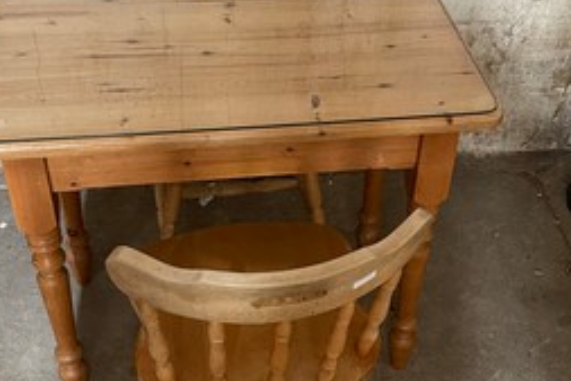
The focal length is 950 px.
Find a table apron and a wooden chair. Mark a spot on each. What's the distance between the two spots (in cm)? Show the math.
Table apron: at (224, 163), depth ≈ 156.9 cm
Wooden chair: at (256, 339), depth ≈ 158.5 cm
Gap in the image plane ≈ 29.9 cm
Depth gap = 158.5 - 156.9 = 1.6 cm
Distance = √(gap in the image plane² + depth gap²) = √(29.9² + 1.6²) = 29.9 cm
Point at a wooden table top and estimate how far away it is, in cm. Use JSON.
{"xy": [217, 66], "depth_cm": 164.2}
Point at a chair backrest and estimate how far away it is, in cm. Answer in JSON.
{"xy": [267, 303], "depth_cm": 123.4}
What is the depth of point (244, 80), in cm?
161.3
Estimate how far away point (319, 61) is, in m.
1.663
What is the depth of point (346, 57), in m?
1.676
